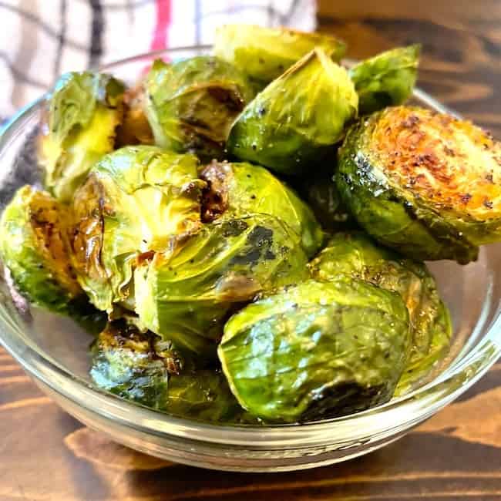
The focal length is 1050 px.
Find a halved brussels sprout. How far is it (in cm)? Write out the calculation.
Position in the image: (317, 350)
Edge pixels: (223, 370), (408, 330)
Size in pixels = sqrt((408 - 223)^2 + (370 - 330)^2) = 189 px
Real size: about 3.8 cm
Distance = focal length * real size / size in pixels = 1050 * 3.8 / 189 = 21.1 cm
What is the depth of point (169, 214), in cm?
23.1
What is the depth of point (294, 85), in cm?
24.6
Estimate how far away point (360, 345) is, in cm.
21.0
